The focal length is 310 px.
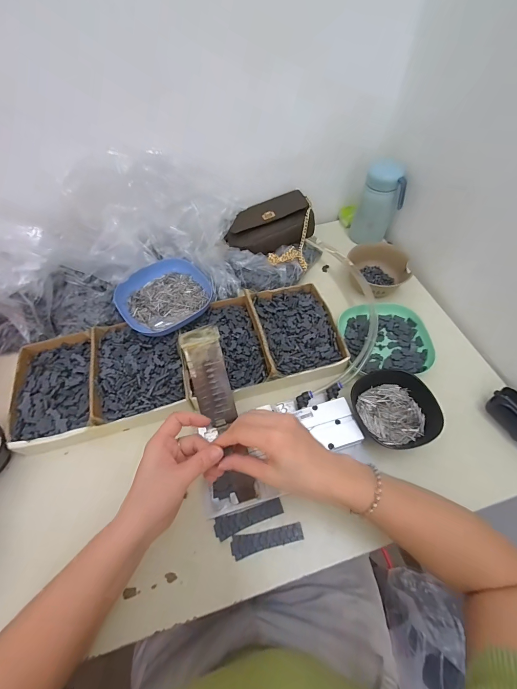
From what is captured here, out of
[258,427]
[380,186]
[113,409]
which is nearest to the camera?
[258,427]

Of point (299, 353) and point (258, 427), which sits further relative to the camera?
point (299, 353)

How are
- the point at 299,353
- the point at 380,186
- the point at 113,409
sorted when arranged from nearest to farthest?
1. the point at 113,409
2. the point at 299,353
3. the point at 380,186

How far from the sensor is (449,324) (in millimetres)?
534

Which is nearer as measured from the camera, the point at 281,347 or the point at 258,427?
the point at 258,427

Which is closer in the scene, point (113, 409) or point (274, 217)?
point (113, 409)

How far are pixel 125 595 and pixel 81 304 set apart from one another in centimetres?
40.7

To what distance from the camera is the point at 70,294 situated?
1.679 feet

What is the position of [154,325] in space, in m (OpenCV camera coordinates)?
(-0.166, -0.031, 0.490)

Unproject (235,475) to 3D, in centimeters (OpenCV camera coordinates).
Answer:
(-3.0, 16.6, 38.9)

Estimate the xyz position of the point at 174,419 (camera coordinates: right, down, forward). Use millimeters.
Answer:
(-90, 80, 328)

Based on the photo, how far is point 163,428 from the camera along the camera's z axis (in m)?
0.32

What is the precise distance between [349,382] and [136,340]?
0.33 meters

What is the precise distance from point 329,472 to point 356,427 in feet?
0.43

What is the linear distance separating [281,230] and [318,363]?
278 millimetres

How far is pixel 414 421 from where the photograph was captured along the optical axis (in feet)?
1.35

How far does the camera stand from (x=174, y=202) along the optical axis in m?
0.53

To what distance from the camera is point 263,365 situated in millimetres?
455

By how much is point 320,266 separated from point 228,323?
24.6 cm

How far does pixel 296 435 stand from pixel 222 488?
0.512 ft

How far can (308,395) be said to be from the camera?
0.44m

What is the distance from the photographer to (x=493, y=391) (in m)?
0.43

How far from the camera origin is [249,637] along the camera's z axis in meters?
0.41
